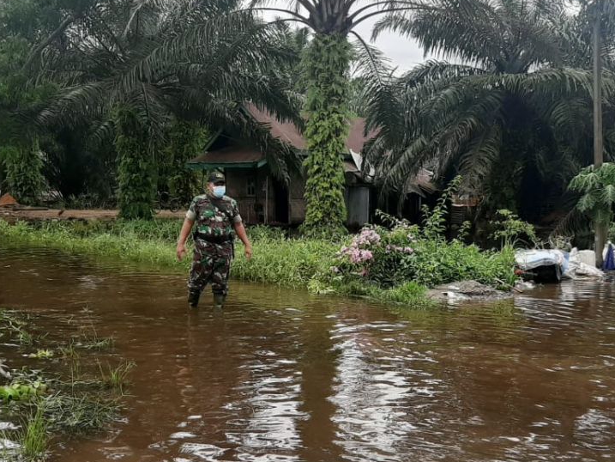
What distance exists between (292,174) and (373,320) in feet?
51.0

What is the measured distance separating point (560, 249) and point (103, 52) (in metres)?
14.3

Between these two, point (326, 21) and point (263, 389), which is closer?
point (263, 389)

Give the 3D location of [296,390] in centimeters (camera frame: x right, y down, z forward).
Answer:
(-8, 122, 568)

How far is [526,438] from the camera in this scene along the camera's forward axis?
458cm

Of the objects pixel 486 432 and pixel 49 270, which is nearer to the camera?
pixel 486 432

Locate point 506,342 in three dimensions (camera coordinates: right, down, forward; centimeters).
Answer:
(208, 116, 760)

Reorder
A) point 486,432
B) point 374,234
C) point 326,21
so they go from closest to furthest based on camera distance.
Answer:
point 486,432 < point 374,234 < point 326,21

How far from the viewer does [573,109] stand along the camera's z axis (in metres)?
18.8

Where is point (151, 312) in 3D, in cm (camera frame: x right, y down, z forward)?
(-188, 99, 910)

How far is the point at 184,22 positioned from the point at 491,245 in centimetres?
1027

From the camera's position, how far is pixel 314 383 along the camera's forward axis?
5.88 metres

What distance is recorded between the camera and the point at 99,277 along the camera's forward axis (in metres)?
12.6

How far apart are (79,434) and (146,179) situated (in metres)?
18.6

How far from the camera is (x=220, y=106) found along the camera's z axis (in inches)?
895

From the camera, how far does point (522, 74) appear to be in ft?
63.6

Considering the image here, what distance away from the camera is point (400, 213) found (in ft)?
80.2

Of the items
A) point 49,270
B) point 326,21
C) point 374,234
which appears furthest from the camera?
point 326,21

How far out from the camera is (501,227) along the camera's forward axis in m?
20.5

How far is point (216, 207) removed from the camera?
9158 millimetres

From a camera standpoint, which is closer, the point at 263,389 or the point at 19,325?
the point at 263,389

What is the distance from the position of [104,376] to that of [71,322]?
8.67 ft

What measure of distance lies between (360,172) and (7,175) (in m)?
17.4
